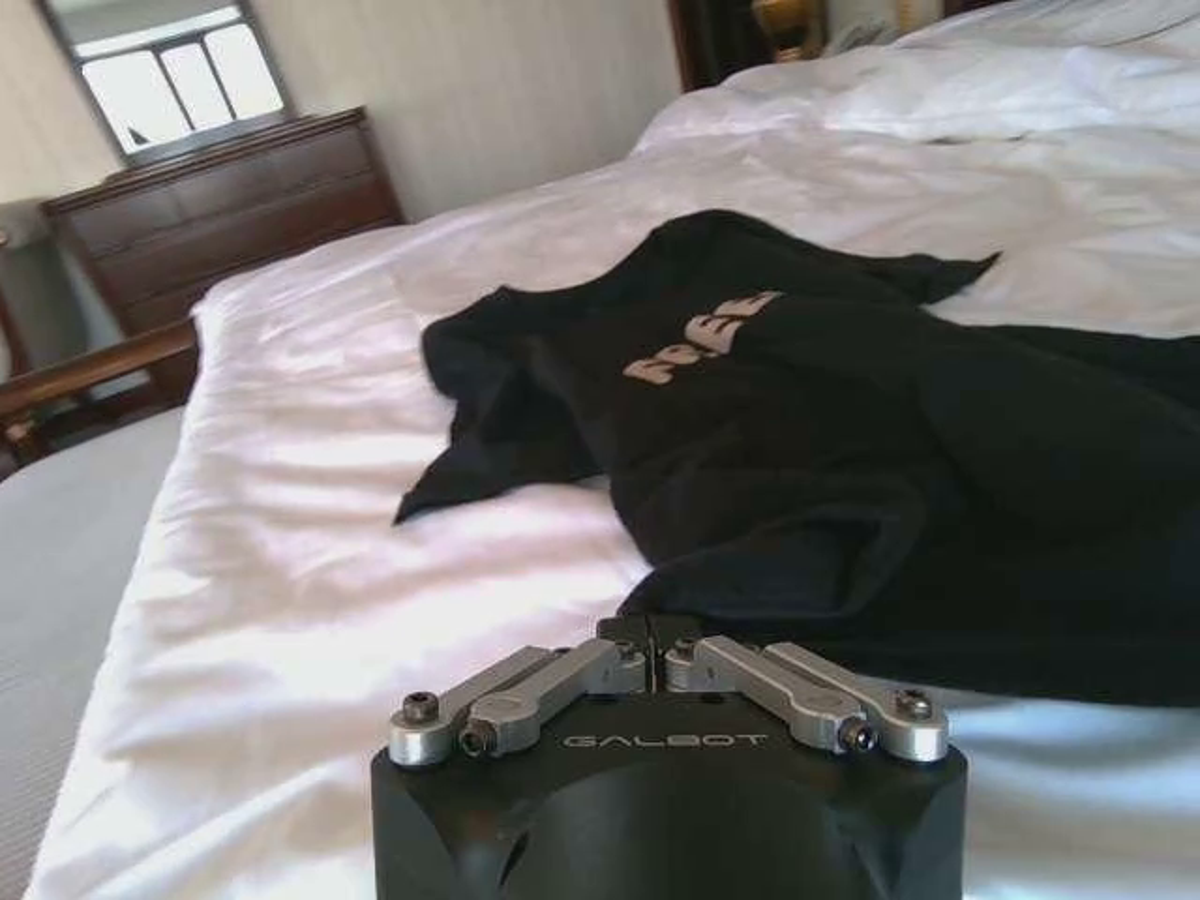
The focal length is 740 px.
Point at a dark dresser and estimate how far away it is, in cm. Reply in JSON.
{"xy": [173, 225], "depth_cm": 268.7}
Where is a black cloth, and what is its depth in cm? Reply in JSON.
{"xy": [764, 383], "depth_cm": 50.2}
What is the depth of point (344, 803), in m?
0.299
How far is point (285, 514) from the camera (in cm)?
54.4
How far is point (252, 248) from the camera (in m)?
2.808
